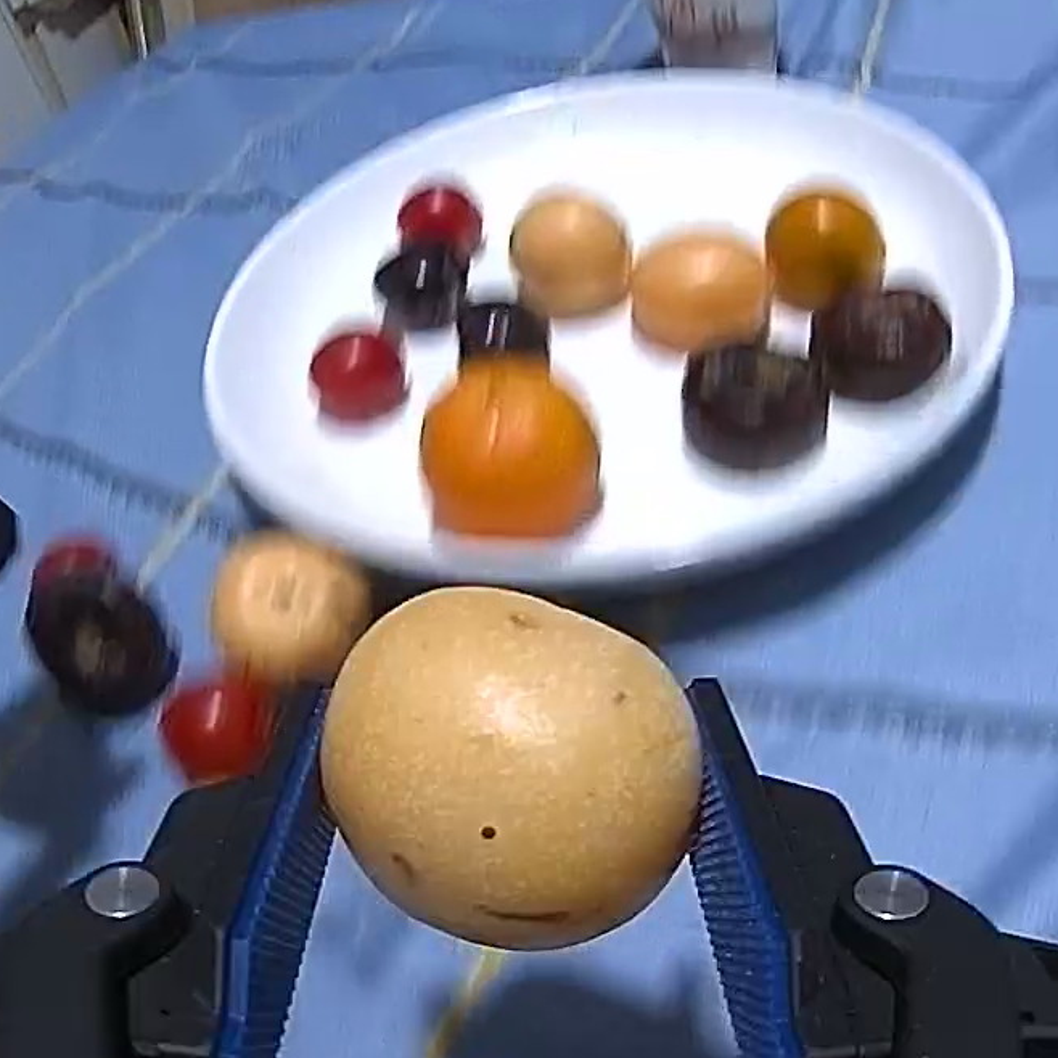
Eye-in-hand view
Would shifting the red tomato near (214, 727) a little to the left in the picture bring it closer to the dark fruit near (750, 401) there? no
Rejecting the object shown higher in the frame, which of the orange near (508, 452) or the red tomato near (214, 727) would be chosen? the red tomato
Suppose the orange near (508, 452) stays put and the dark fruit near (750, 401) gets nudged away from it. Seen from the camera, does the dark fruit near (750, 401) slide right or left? right
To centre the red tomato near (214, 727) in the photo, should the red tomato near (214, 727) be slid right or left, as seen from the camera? right
